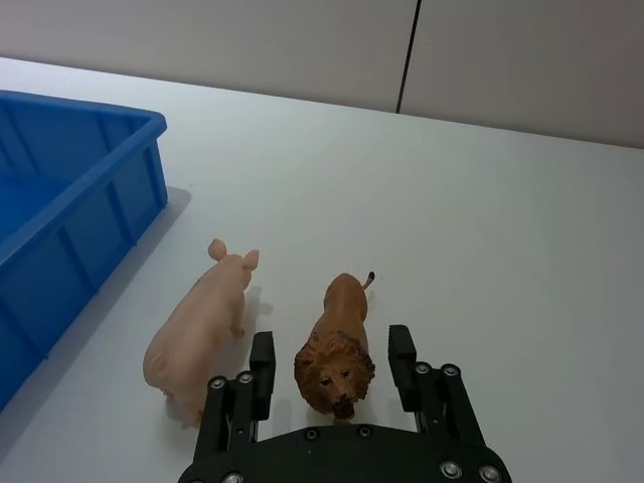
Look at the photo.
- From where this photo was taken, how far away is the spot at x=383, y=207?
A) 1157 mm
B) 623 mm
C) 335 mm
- C) 335 mm
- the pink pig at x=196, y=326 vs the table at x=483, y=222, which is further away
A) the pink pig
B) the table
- B) the table
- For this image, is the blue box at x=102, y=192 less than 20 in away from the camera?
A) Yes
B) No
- A) Yes
